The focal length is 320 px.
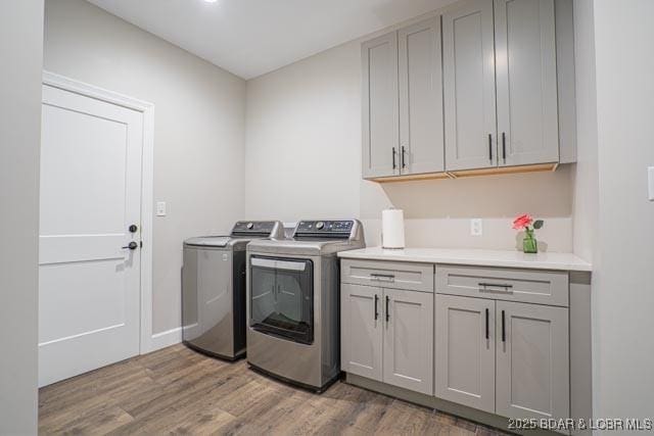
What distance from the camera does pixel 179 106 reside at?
294 cm

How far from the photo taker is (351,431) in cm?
167

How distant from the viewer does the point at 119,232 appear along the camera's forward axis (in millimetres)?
2512

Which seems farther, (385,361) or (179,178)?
(179,178)

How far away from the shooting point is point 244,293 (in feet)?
8.52

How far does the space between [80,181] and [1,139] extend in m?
1.51

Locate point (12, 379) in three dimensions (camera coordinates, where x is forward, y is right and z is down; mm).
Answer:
(1018, -1009, 519)

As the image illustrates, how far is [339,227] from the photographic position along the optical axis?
2590 mm

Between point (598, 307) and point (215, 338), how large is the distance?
2479 millimetres

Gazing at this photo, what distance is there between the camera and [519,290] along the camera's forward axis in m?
1.58

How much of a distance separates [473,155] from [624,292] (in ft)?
3.38

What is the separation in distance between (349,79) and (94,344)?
2957 millimetres

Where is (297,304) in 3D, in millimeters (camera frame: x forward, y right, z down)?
(2141, -197, 587)

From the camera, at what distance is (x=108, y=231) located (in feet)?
8.05

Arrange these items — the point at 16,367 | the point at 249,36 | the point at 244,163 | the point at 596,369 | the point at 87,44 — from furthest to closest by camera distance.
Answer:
1. the point at 244,163
2. the point at 249,36
3. the point at 87,44
4. the point at 596,369
5. the point at 16,367

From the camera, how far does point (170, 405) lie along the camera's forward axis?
191cm

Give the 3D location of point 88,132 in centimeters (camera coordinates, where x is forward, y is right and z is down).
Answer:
(234, -176, -63)

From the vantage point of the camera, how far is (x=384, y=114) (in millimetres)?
2305

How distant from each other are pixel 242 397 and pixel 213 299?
854mm

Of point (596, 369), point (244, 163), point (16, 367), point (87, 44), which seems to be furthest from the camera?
point (244, 163)

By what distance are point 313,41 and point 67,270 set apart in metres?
2.66

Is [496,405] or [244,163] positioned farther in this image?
[244,163]

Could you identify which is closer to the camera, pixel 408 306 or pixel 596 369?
pixel 596 369
